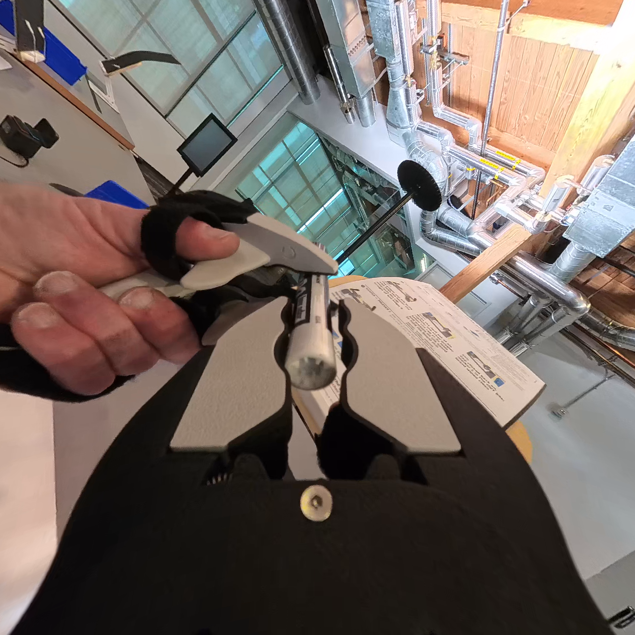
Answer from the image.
- Tell me if point (262, 50) is nearer to the camera than 2 m. Write 1 for yes and 0 for no.
- 0
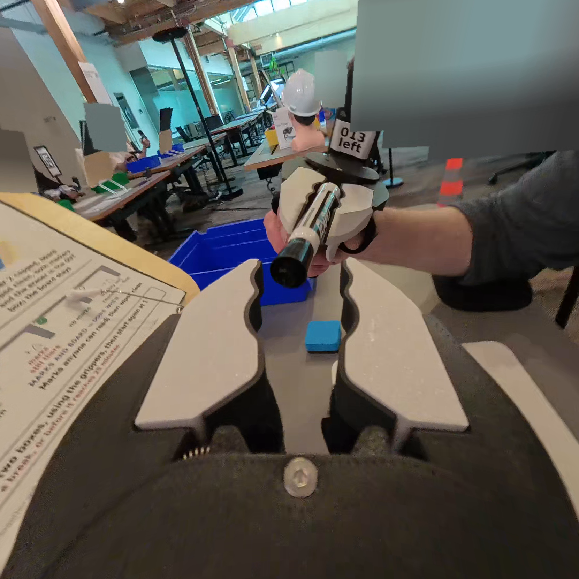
- Tell me if point (455, 563) is nearer to the camera than 0.087 m. Write 1 for yes and 0 for no.
- 1
